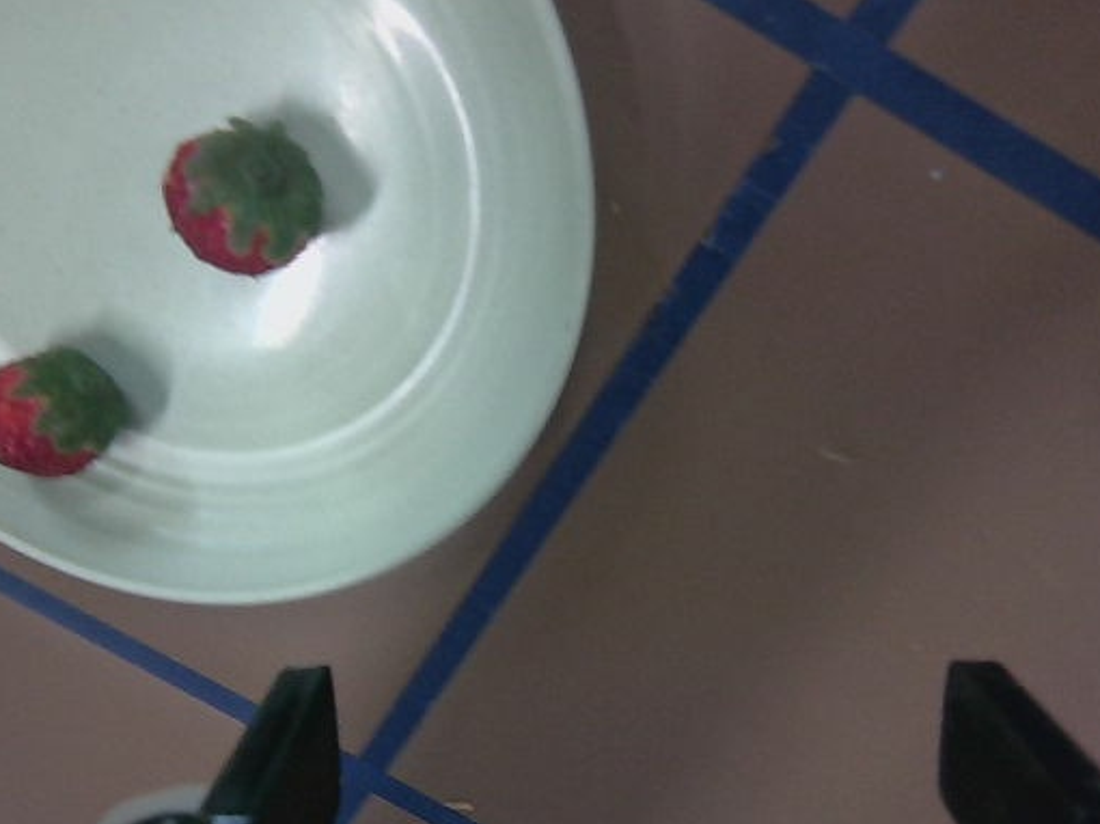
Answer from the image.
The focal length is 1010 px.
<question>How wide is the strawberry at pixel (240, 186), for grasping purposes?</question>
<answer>0.031 metres</answer>
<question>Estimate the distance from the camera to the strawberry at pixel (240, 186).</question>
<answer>0.205 metres</answer>
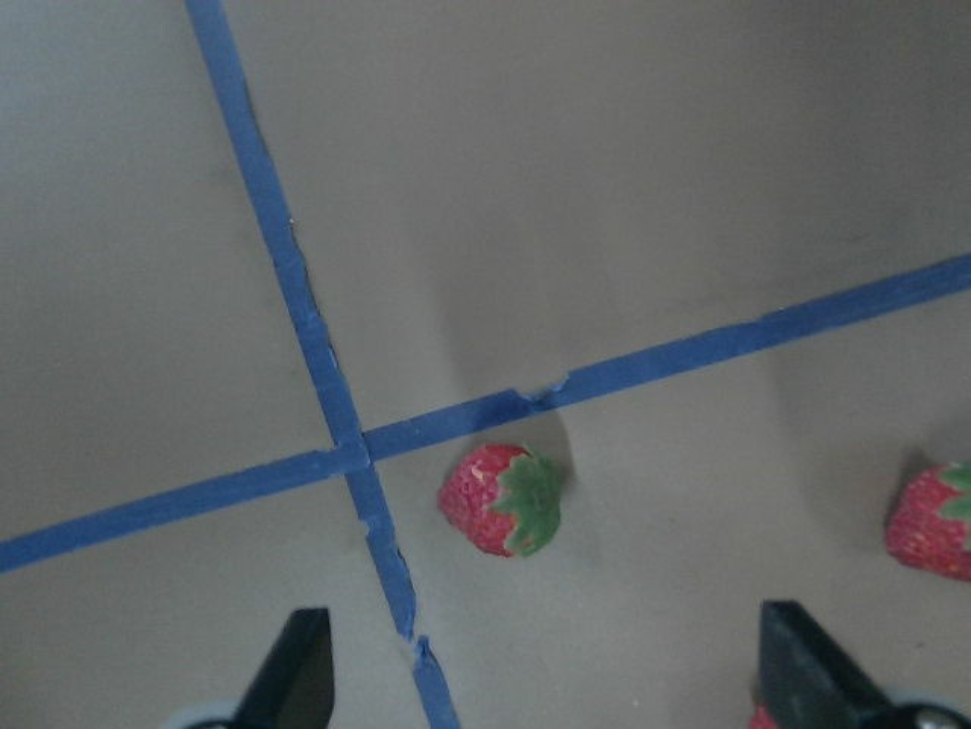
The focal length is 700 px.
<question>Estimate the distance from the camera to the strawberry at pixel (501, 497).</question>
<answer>0.188 metres</answer>
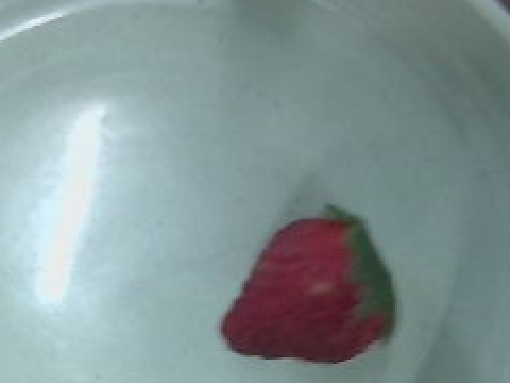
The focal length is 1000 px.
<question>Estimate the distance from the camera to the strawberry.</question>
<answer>0.224 metres</answer>
